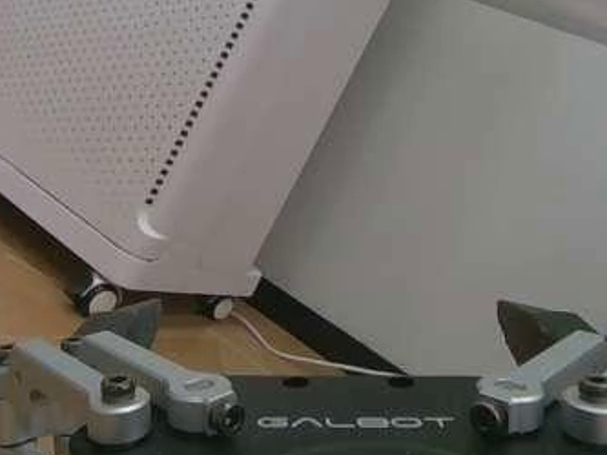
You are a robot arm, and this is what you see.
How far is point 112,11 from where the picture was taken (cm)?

Approximately 98.6 cm

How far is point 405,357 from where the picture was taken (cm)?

Approximately 124.7 cm

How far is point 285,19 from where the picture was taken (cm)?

Approximately 90.7 cm

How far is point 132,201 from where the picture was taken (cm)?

Approximately 92.4 cm

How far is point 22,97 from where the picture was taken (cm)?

Approximately 104.6 cm

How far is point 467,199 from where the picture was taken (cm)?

Approximately 122.5 cm

